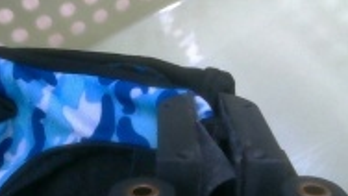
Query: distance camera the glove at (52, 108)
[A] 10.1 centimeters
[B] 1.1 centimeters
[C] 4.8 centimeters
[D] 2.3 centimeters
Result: A
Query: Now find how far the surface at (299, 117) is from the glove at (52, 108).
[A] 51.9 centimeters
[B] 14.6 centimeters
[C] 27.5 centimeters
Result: B
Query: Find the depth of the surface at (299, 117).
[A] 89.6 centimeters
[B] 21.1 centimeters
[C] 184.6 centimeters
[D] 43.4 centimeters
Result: B
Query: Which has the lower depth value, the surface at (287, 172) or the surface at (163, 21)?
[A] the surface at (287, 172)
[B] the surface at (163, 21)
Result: A
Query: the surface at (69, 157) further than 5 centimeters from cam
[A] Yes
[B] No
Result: A
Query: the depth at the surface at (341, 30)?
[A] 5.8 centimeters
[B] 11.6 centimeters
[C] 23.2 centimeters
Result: C
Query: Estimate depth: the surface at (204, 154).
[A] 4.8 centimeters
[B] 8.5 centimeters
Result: B
